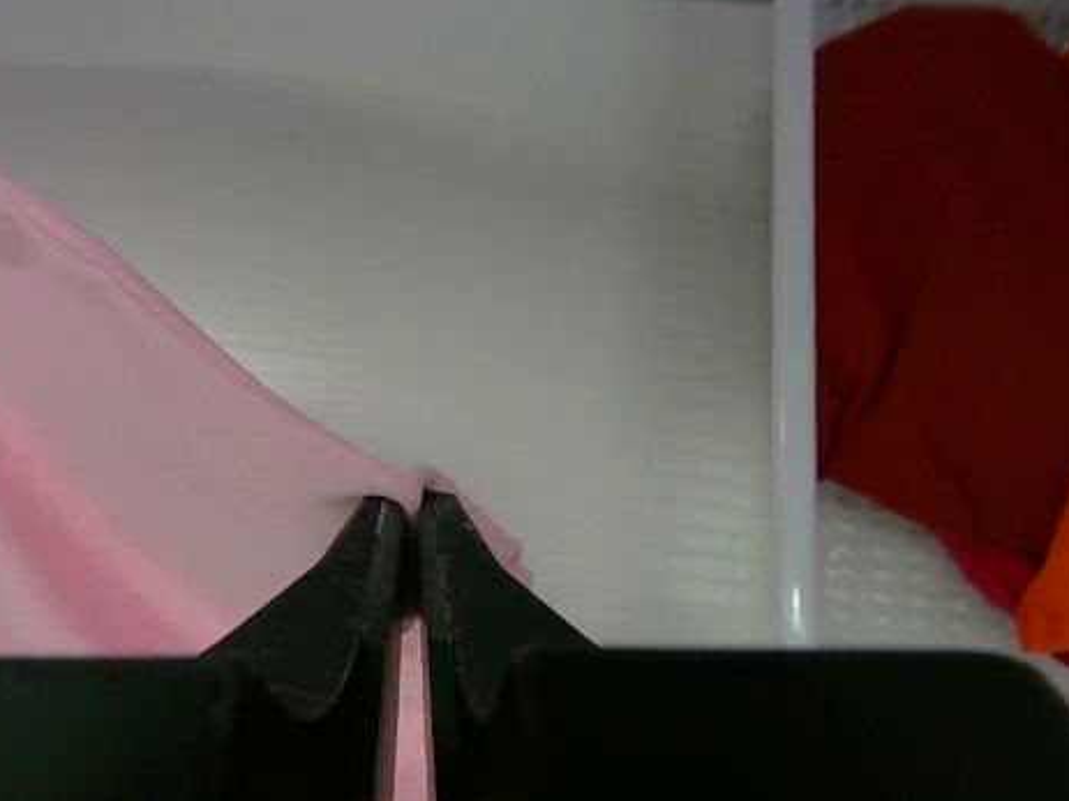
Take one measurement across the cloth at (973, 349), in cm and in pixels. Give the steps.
Real size: about 21.8 cm
Opposite edges: (973, 10), (973, 541)
Size in the image = 541 - 10 = 531 px
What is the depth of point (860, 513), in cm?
38.5
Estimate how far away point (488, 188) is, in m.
0.419
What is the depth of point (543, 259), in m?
0.413
